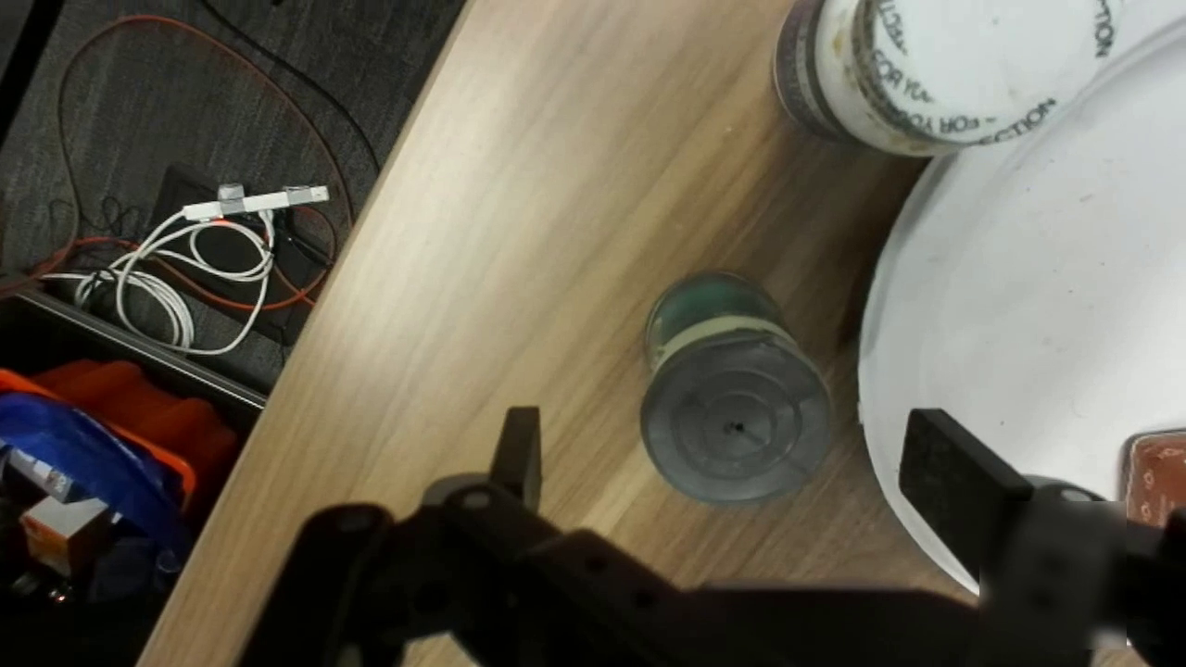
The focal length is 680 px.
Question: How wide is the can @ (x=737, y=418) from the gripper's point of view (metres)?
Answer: 0.041

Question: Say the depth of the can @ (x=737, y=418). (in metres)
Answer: 0.159

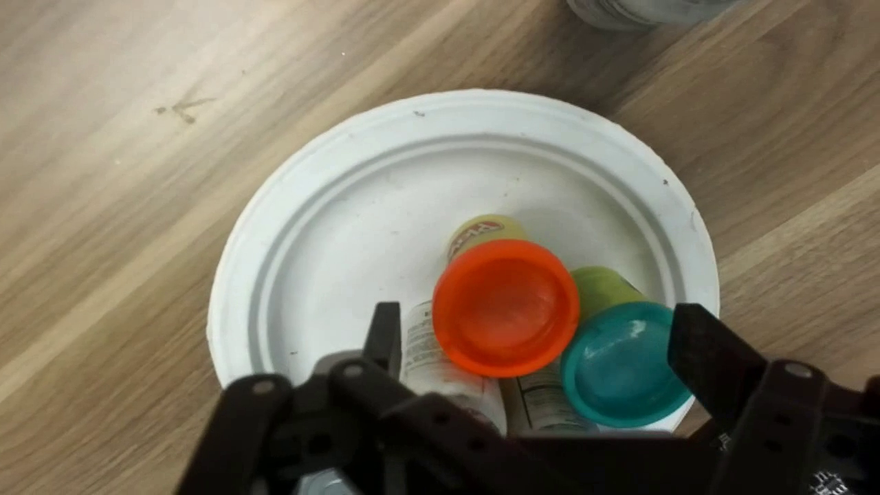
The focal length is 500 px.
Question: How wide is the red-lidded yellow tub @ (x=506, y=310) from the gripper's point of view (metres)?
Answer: 0.050

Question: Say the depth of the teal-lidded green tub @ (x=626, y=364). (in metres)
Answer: 0.182

